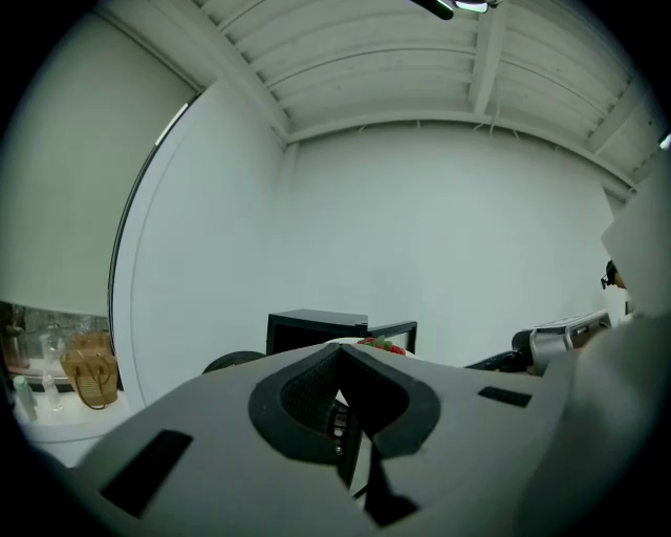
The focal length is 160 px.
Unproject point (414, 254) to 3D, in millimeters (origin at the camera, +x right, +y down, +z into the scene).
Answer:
(512, -85, 999)

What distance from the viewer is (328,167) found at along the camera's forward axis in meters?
1.288

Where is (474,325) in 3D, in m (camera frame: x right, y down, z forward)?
(0.898, 0.388, 0.818)

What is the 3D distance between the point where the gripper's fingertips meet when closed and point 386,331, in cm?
46.2

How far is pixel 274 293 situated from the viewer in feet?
4.043

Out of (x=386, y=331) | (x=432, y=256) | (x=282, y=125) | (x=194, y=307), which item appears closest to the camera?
(x=386, y=331)

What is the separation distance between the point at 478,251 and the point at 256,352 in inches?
66.91

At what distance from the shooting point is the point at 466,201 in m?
0.941

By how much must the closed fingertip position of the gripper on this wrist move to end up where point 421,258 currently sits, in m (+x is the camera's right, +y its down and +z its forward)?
(0.550, -0.110, 0.872)

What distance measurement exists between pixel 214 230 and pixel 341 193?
37.85 inches

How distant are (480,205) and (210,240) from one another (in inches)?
74.50

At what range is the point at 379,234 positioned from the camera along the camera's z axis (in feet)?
3.546

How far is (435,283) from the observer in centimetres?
93.6

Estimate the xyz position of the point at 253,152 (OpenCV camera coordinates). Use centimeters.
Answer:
(-70.6, -95.3, 105.2)

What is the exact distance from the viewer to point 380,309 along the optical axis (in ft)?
3.297

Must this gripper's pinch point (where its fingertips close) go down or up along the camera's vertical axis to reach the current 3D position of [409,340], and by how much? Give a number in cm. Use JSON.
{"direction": "down", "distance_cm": 28.8}

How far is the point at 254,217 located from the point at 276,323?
953mm

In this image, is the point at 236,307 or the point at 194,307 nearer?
the point at 194,307

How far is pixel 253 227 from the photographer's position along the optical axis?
1.145 metres

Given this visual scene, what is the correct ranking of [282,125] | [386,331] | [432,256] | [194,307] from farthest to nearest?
[282,125]
[432,256]
[194,307]
[386,331]

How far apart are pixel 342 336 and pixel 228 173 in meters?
1.244

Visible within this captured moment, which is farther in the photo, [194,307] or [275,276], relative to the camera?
[275,276]

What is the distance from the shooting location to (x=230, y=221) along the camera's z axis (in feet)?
3.118

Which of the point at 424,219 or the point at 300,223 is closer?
the point at 424,219

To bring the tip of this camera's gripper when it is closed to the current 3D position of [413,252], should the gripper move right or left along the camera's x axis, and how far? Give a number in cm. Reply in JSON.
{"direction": "right", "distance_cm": 49.9}

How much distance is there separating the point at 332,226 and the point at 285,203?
0.507m

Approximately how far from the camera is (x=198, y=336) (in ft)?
2.368
